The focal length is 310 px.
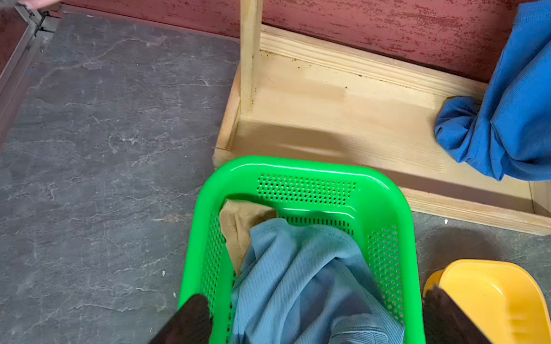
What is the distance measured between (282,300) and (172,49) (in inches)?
16.32

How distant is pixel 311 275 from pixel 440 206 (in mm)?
231

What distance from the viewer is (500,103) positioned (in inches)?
16.23

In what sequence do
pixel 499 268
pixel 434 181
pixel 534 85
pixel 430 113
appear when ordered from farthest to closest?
pixel 430 113 → pixel 434 181 → pixel 499 268 → pixel 534 85

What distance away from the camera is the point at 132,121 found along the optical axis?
50.2cm

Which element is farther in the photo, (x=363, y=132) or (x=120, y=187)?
(x=363, y=132)

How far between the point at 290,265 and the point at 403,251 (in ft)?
0.46

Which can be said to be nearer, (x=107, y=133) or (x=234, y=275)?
(x=234, y=275)

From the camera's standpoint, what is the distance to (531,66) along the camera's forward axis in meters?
0.36

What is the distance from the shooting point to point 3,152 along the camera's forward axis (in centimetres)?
47.3

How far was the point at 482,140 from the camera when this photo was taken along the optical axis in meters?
0.47

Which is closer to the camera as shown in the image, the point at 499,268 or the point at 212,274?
the point at 212,274

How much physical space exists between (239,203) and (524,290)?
0.42 m

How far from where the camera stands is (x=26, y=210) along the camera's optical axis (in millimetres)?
455

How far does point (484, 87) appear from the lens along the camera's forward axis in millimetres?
528

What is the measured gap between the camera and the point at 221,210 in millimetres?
410

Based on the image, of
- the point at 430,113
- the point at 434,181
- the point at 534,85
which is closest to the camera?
the point at 534,85

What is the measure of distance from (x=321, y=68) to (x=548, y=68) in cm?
34.0

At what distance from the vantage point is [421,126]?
544 mm

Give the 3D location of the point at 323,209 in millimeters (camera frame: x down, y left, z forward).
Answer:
(51, -76, 479)

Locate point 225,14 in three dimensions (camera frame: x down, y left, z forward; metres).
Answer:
(-0.259, 0.085, 0.537)

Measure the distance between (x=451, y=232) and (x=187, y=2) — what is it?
57.1 centimetres

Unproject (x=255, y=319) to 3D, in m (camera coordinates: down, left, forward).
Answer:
(0.155, 0.019, 0.388)
